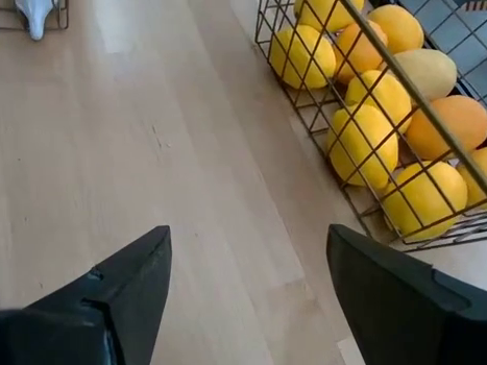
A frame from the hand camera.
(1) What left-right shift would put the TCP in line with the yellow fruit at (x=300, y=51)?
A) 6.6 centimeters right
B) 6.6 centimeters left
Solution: A
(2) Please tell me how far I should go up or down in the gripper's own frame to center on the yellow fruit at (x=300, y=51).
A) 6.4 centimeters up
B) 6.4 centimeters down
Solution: A
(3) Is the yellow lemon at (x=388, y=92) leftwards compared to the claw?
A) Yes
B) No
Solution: B
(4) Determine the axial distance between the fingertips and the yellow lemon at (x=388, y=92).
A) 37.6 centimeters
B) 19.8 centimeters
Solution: B
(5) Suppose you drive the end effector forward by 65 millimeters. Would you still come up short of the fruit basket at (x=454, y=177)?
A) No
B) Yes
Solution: B
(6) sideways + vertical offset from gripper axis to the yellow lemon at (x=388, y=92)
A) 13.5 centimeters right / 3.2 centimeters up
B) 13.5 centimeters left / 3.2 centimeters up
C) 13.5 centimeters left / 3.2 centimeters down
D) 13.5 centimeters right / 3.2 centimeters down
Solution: A
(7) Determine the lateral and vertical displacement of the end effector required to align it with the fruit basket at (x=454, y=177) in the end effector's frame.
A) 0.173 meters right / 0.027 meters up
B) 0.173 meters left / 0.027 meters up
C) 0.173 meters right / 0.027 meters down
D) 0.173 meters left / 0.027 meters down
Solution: C
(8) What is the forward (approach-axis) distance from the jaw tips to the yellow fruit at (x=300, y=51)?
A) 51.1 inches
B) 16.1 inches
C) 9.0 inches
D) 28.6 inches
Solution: C
